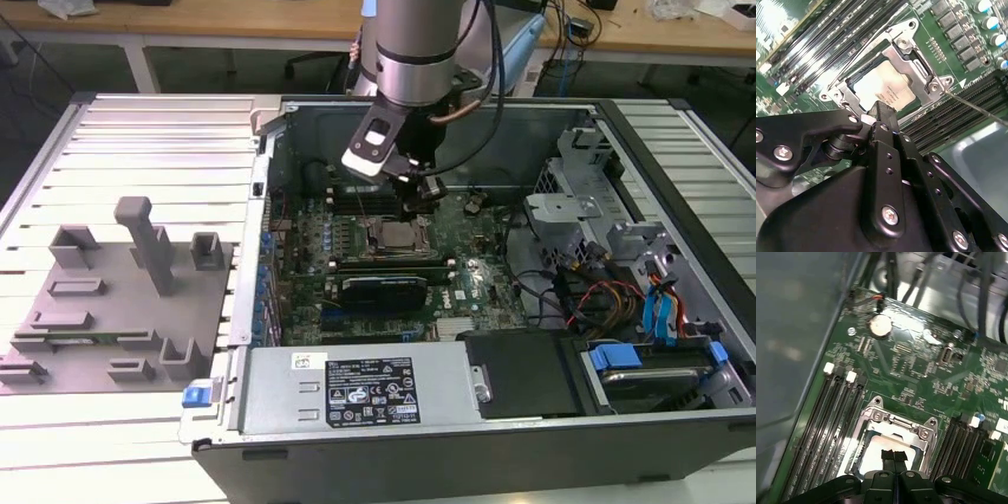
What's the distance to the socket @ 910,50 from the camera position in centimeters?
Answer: 16.7 centimeters.
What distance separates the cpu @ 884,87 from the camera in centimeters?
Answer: 17.6 centimeters.
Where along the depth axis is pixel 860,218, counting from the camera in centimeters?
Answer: 6.5 centimeters.
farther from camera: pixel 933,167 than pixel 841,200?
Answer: Yep.
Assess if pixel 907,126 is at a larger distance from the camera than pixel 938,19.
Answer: Yep.
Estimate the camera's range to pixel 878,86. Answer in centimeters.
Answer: 17.5 centimeters.
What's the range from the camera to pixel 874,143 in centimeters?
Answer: 10.1 centimeters.
